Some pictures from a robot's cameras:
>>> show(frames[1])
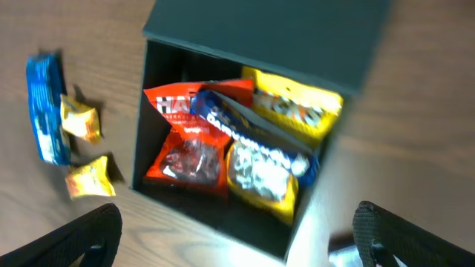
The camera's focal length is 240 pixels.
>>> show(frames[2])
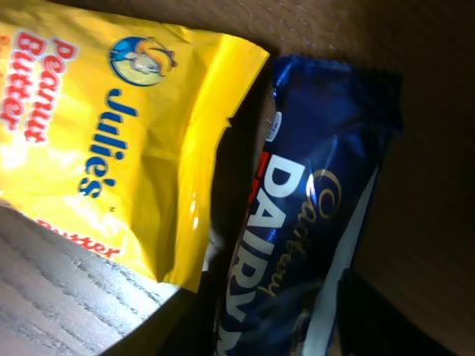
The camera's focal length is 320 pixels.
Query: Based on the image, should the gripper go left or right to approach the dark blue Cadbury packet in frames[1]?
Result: Left
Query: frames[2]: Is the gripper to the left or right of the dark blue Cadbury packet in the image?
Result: Left
